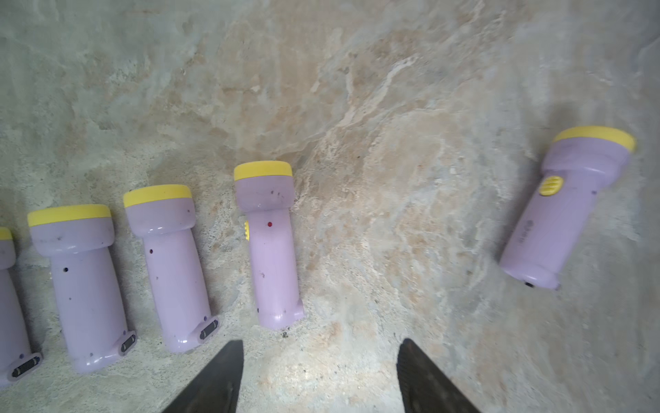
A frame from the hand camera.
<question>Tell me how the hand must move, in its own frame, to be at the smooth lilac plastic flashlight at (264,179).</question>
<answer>4.0 cm to the left / 3.5 cm up / 9.6 cm forward</answer>
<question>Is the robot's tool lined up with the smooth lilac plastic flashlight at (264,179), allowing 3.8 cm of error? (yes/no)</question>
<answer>No</answer>
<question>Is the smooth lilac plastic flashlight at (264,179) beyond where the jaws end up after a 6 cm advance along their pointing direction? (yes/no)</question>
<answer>Yes</answer>
